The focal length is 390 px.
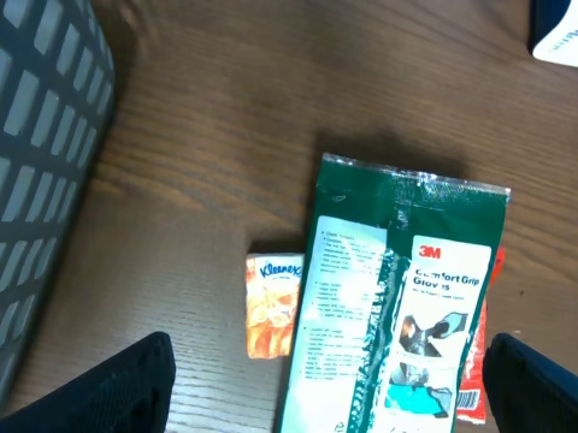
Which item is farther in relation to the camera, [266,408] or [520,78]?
[520,78]

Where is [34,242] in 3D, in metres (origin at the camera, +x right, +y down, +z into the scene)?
(-0.138, 0.014, 0.225)

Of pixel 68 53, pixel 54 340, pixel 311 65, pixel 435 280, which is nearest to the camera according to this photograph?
pixel 68 53

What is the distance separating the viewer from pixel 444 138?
33.8 cm

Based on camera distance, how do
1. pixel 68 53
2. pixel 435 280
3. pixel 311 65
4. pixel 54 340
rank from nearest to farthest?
pixel 68 53, pixel 435 280, pixel 54 340, pixel 311 65

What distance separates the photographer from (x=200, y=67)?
31.9cm

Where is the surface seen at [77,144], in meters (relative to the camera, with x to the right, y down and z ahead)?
(-0.123, -0.042, 0.240)

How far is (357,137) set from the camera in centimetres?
33.0

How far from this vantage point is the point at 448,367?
0.280 m

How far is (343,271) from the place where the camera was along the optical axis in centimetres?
27.7

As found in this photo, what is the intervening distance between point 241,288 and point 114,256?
96 millimetres

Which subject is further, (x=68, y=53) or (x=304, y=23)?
(x=304, y=23)

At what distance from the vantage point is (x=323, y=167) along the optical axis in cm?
28.4

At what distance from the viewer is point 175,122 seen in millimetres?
314

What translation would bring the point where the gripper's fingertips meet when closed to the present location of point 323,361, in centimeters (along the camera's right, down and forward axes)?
(1.7, 7.1, 18.5)

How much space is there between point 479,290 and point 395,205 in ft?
0.294

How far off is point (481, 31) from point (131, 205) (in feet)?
1.126

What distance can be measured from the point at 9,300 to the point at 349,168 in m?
0.216

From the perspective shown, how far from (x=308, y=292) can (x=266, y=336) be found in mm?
44

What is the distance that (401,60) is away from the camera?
1.112 feet

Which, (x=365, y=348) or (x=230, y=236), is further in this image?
(x=230, y=236)

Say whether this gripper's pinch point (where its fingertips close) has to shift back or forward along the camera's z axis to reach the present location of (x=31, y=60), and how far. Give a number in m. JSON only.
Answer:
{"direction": "forward", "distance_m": 0.072}

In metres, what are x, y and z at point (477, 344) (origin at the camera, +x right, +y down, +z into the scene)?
(0.146, 0.100, 0.290)

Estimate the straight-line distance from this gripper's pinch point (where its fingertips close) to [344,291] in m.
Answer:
0.186

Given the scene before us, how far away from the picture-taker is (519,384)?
7.6 cm

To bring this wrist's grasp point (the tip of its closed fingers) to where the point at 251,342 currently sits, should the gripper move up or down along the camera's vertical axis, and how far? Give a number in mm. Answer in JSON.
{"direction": "down", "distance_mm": 57}

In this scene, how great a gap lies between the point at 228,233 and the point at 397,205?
13.3 centimetres
